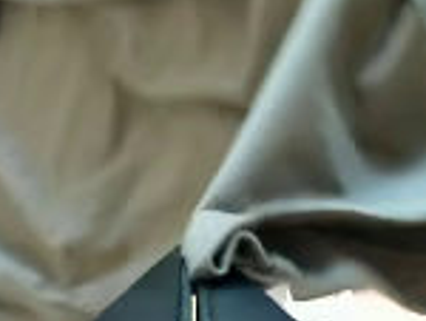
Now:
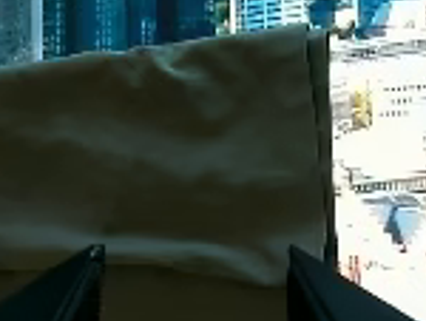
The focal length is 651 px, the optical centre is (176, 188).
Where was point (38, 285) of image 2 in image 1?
on the gripper
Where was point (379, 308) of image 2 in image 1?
on the gripper
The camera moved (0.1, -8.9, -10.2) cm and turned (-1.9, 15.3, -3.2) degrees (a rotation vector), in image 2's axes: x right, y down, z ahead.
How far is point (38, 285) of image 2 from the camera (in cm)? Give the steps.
In image 1: it moves with the camera, so can't triangulate
Depth ≈ 17.2 cm
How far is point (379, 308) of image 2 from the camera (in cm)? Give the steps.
In image 1: it moves with the camera, so can't triangulate
Depth ≈ 16.1 cm
